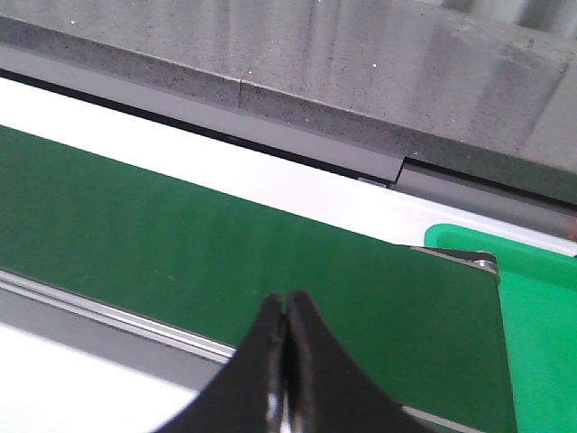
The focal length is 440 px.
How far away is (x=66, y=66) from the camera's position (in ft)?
1.955

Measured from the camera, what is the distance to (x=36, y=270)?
316 mm

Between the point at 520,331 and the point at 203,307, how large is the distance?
311mm

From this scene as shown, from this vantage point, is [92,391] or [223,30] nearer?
[92,391]

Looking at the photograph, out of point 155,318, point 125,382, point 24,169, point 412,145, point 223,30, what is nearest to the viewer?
point 155,318

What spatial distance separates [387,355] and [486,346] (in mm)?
79

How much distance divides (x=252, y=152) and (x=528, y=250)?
34.6cm

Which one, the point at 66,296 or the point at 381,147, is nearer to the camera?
the point at 66,296

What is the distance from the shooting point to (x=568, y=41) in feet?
3.065

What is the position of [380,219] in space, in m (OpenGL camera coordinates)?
(0.113, -0.016, -0.530)

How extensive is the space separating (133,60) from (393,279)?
0.417m

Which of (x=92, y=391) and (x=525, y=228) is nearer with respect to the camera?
(x=92, y=391)

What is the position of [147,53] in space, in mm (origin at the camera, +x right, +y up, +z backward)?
(-170, 188, -551)

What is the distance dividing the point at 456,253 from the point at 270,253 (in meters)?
0.173

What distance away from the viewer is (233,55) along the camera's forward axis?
591 mm

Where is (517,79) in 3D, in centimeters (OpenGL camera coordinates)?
(36.5, 19.8, -70.4)

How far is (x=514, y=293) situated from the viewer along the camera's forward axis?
0.468 m

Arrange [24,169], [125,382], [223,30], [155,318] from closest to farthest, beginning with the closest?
1. [155,318]
2. [125,382]
3. [24,169]
4. [223,30]

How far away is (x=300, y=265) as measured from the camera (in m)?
0.361

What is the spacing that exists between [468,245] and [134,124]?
0.440m

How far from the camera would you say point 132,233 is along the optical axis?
14.11 inches

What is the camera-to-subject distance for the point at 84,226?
355 mm

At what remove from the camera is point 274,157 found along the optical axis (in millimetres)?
592
